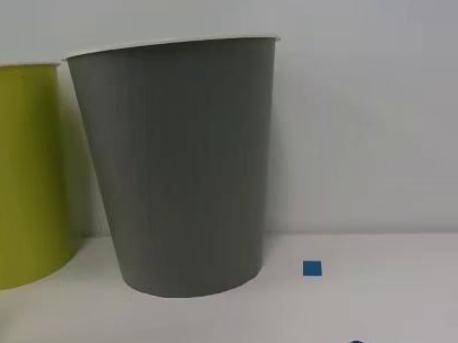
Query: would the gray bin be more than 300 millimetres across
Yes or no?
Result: No.
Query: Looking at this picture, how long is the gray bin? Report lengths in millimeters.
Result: Roughly 226 millimetres.
